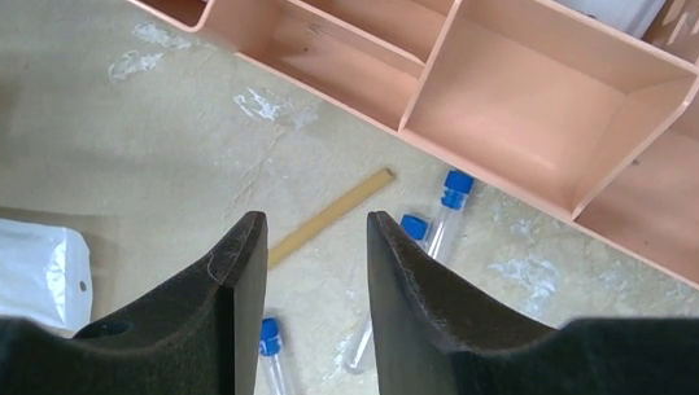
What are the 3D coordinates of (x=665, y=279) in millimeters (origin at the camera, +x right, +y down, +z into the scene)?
(148, 38, 272)

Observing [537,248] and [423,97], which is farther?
[537,248]

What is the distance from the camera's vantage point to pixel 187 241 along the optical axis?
30.1 centimetres

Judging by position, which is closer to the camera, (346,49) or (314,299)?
(346,49)

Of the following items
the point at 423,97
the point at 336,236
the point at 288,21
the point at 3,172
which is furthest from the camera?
the point at 3,172

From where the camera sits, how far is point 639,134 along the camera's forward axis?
8.07 inches

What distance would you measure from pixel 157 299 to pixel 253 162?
20.8 cm

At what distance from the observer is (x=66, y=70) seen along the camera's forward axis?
30.2 cm

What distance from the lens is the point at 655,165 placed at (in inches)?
10.47

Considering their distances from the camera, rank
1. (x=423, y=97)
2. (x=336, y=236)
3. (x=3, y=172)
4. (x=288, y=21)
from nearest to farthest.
1. (x=423, y=97)
2. (x=288, y=21)
3. (x=336, y=236)
4. (x=3, y=172)

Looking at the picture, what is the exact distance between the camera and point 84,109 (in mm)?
302

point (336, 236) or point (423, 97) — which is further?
point (336, 236)

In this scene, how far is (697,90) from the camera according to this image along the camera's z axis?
7.13 inches

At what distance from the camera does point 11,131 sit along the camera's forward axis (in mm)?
309

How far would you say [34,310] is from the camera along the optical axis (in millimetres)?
312

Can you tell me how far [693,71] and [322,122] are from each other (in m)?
0.16

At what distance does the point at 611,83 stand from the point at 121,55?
24.3 centimetres

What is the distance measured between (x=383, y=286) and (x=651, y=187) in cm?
20.9

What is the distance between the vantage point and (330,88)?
0.896 feet

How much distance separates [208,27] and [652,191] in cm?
21.2

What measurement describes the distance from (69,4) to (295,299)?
0.20m

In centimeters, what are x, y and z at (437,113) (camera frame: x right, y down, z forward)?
(3.9, -3.7, 24.9)

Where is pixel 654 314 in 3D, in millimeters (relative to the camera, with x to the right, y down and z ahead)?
(143, 55, 274)
